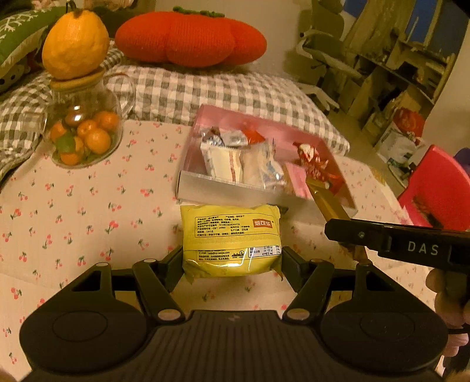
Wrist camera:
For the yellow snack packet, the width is 7 centimeters.
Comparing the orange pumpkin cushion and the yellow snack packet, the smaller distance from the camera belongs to the yellow snack packet.
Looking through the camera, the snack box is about 25 centimeters away.
